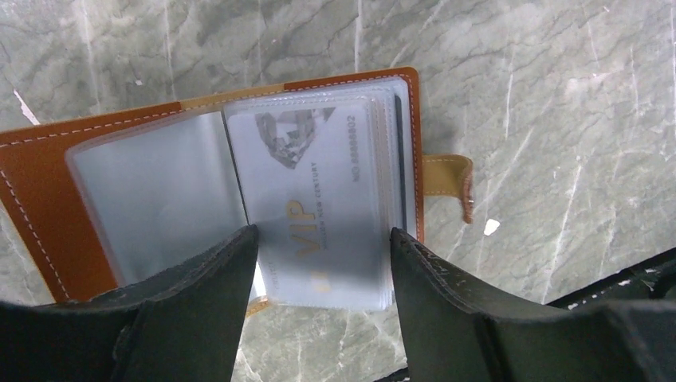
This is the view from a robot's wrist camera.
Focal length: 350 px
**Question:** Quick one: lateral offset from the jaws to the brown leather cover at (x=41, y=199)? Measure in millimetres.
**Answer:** Just about 72 millimetres left.

